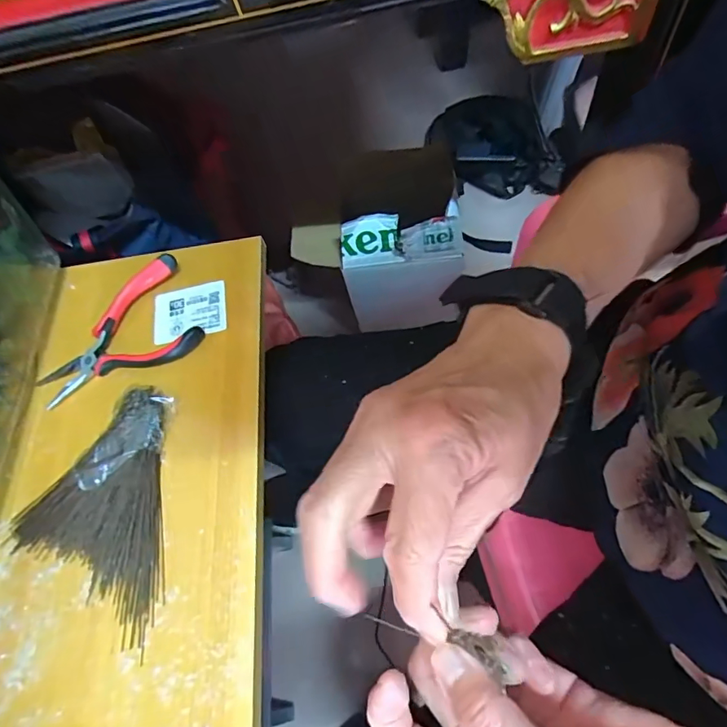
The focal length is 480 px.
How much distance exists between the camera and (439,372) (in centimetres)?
19.3

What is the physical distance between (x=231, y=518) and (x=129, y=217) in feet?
1.352

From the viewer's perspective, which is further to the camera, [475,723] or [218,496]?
[218,496]

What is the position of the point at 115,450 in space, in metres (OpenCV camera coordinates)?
(-0.168, 0.059, 0.327)

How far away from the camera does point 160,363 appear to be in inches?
14.49

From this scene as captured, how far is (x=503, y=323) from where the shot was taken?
0.217 metres

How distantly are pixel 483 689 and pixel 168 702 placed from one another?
19.6 cm

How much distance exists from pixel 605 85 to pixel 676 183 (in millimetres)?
206

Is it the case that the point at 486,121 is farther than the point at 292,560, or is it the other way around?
the point at 486,121

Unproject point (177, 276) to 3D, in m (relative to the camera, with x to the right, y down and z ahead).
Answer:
(-0.158, -0.073, 0.408)

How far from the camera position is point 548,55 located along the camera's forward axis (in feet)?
1.176

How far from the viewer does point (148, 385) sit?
14.10 inches

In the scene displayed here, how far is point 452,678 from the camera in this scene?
0.177 m

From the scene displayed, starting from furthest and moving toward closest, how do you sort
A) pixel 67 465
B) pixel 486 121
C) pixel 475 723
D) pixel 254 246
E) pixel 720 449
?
pixel 486 121
pixel 254 246
pixel 67 465
pixel 720 449
pixel 475 723

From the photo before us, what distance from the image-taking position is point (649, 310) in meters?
0.334

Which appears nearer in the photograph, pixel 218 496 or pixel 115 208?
pixel 218 496

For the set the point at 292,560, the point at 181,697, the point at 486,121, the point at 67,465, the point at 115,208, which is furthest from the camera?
the point at 486,121

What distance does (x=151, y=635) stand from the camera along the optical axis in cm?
28.5

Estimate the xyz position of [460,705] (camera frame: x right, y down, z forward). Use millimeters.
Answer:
(35, 122, 172)

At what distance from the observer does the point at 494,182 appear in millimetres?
1050

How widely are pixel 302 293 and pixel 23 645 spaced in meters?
0.789

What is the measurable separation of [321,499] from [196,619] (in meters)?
0.176

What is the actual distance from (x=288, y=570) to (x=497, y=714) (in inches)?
25.59
